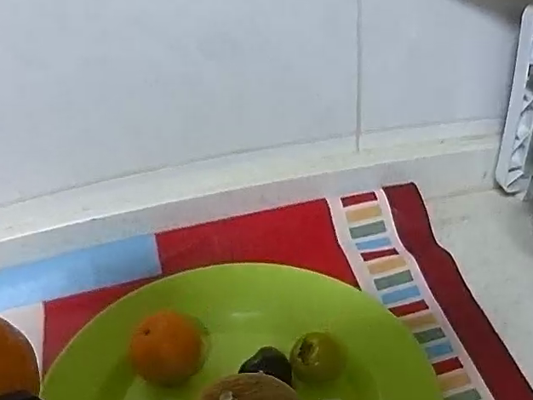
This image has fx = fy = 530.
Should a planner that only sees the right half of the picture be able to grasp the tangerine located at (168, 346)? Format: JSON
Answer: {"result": "no"}
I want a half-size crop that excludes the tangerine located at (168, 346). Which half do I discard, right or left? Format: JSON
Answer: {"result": "left"}
